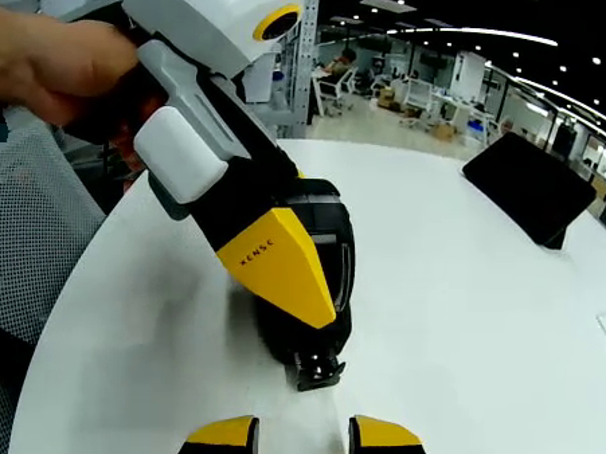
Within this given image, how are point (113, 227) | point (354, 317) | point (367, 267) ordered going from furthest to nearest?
1. point (113, 227)
2. point (367, 267)
3. point (354, 317)

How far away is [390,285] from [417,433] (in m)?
0.119

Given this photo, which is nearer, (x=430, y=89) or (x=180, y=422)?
(x=180, y=422)

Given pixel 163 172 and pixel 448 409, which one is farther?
pixel 448 409

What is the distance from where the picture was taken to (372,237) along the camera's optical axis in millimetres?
271

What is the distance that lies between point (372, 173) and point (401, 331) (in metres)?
0.275

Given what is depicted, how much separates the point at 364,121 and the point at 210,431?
4038 mm

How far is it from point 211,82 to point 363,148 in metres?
0.431

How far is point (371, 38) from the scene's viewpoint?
4633 mm

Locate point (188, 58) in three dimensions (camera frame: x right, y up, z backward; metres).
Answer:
(-0.048, 0.075, -0.100)

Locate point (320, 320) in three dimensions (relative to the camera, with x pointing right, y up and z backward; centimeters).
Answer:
(0.7, -3.6, -10.6)

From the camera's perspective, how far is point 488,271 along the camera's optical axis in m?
0.245

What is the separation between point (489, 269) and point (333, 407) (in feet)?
0.728

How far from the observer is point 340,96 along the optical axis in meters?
4.134

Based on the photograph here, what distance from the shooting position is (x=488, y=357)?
16.2 cm

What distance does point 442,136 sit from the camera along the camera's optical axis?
3616mm

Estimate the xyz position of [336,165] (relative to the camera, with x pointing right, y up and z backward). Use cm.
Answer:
(5.0, 9.3, -42.2)

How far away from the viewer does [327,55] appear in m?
4.816

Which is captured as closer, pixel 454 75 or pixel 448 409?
pixel 448 409

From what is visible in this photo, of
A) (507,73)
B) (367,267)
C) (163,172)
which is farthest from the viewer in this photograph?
(507,73)

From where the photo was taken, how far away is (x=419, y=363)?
0.158 m

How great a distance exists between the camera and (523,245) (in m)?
0.304

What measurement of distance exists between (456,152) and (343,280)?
3714mm
